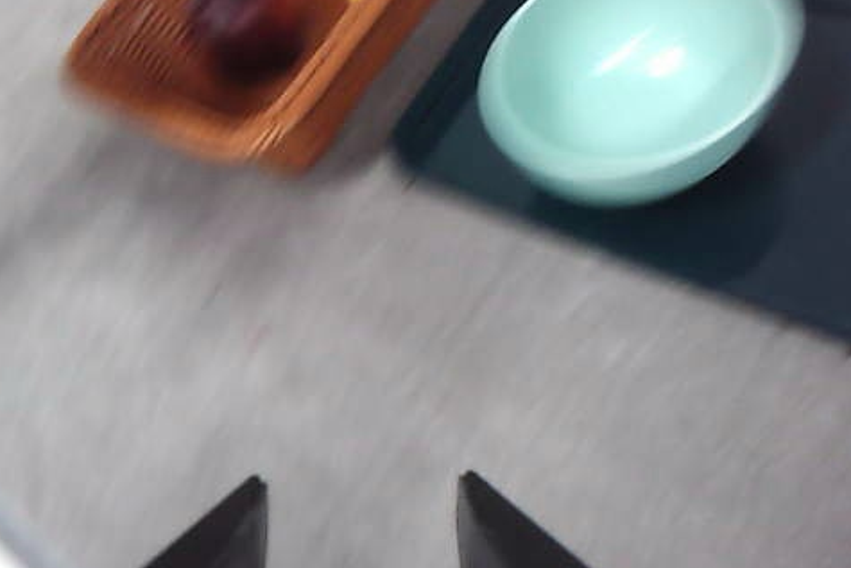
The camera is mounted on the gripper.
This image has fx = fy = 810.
Is the bowl at x=640, y=68 right or left of the gripper's fingertips from this viewpoint? Return JSON. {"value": "right"}
Find the bowl at x=640, y=68 in the image. Is the dark tray at x=799, y=230 to the right or left of it? Return JSON. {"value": "right"}
From the dark tray at x=799, y=230, which vertical direction in the image leads to the bowl at x=640, y=68? Say up or down. Return JSON. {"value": "up"}
